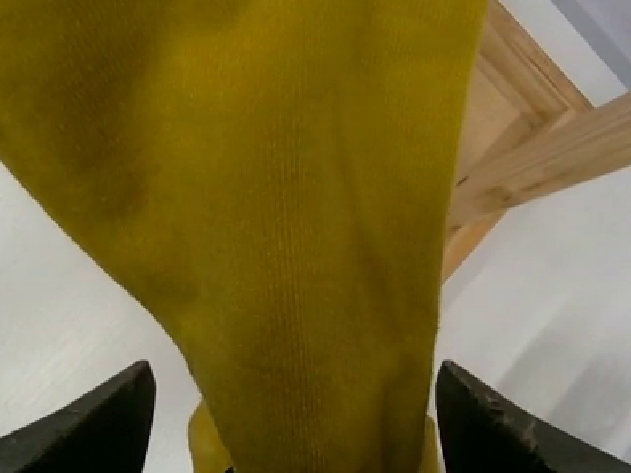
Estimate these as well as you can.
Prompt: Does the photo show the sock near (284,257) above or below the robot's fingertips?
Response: above

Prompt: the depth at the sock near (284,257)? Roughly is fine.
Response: 0.09 m

